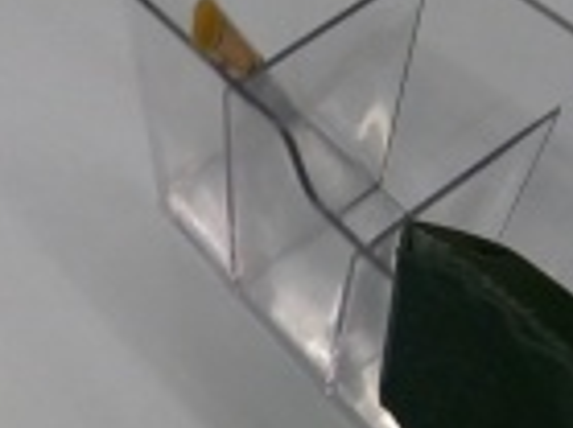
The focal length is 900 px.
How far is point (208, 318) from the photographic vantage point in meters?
0.27

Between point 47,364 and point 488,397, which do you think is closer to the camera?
point 488,397

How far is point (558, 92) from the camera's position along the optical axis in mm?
211

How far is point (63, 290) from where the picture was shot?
0.27 metres

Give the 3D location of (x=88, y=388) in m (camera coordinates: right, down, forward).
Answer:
(-0.058, 0.052, 0.258)

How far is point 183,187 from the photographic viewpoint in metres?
0.26

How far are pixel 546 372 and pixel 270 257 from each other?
0.519ft

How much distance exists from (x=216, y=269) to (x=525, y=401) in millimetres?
201

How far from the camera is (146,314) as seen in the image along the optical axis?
27.1 centimetres

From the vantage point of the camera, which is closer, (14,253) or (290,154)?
(290,154)

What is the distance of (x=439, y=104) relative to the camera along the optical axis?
24.4 cm

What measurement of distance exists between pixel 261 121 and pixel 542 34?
0.06 metres

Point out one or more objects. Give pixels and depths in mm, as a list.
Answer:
- organizer [447,133]: 249 mm

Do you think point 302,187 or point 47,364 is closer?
point 302,187

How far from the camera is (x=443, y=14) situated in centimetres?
22.4

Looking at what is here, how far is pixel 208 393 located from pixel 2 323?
0.07 m

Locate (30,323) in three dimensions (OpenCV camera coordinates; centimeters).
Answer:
(-7.8, 3.4, 26.8)

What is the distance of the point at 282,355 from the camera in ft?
0.87
